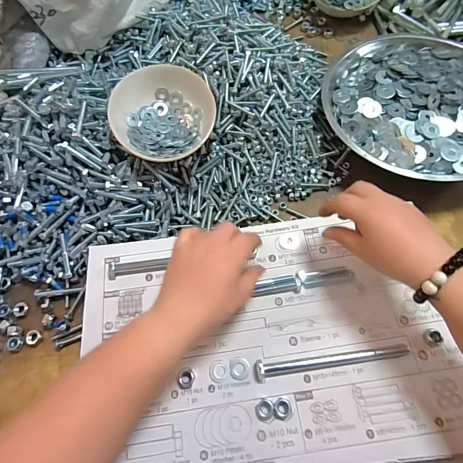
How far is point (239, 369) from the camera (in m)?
0.347
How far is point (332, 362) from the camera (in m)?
0.335
